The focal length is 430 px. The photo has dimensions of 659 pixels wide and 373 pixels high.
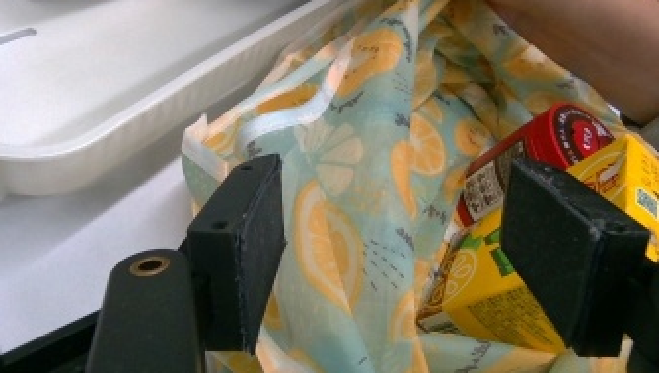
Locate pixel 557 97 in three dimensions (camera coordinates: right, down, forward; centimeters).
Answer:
(14.9, -5.8, 27.1)

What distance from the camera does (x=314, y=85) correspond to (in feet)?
0.642

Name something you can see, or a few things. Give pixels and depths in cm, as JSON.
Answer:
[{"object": "red-lidded can", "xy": [563, 131], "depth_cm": 20.8}, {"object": "yellow carton", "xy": [486, 291], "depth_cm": 17.2}, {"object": "lemon-print fabric bag", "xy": [367, 113], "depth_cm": 16.3}]

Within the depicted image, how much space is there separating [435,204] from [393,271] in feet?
0.410

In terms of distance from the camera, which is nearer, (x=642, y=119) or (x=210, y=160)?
(x=210, y=160)

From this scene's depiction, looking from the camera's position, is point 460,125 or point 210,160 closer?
point 210,160

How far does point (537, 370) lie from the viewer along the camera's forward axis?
16.9cm

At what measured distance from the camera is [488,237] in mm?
204

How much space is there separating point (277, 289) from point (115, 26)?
159 millimetres

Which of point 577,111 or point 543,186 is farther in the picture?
point 577,111

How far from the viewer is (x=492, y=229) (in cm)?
20.8

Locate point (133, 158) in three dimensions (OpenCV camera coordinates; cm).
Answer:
(-8.2, -1.2, 18.3)

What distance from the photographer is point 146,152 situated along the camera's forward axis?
18.7cm

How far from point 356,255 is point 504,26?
0.211 meters

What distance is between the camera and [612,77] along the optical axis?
25.0 cm

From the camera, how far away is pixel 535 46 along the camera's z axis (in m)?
0.264

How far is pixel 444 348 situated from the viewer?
0.517ft

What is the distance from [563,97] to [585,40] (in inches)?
1.57
